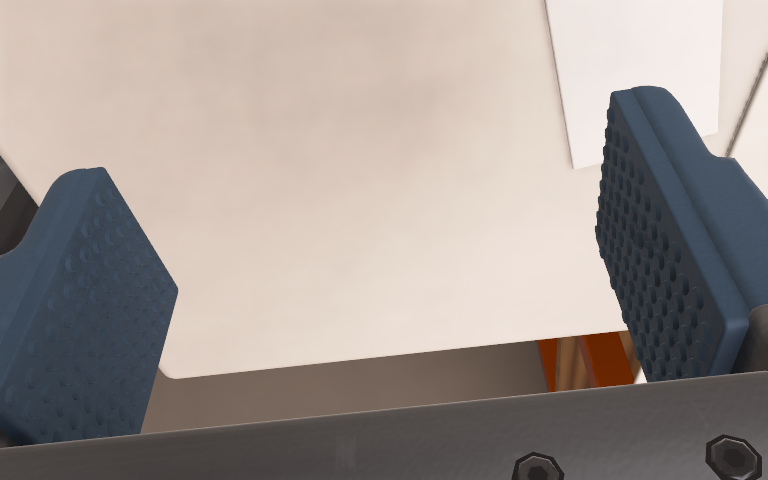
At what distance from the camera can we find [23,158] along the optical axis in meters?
0.23

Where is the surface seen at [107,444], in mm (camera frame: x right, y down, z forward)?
(-31, 23, 70)

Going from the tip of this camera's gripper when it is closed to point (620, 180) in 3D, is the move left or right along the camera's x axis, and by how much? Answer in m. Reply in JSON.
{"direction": "right", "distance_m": 0.046}

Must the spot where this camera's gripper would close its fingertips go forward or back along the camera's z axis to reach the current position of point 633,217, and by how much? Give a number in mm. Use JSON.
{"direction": "back", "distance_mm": 25}

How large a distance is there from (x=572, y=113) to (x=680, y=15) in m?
0.04

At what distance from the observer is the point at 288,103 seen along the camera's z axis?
0.21 m

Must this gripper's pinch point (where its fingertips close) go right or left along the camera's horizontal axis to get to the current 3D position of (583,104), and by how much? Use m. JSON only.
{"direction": "right", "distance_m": 0.070}

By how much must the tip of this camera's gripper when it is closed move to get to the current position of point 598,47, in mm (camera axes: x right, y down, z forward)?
(70, -52, 66)

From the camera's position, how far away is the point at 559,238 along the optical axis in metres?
0.26

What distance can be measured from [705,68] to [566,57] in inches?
1.79

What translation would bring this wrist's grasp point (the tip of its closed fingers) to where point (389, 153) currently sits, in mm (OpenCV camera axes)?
(6, -23, 96)

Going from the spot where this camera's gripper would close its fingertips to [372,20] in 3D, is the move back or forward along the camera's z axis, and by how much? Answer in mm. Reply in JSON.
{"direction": "forward", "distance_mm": 60}

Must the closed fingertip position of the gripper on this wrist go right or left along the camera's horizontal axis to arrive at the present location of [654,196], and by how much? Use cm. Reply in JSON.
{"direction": "right", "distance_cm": 4.5}

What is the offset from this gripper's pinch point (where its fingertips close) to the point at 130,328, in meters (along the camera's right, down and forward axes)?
(-0.046, 0.025, -0.006)

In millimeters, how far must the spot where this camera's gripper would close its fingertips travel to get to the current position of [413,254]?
135

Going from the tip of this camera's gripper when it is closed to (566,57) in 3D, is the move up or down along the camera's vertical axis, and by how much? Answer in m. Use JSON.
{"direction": "up", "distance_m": 0.049}

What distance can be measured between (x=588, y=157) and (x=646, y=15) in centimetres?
5.3

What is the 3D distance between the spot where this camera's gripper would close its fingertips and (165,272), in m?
0.05

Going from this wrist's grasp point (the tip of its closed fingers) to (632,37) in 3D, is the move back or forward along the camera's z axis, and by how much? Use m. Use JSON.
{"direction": "forward", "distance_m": 0.063}

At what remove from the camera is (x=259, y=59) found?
0.655ft
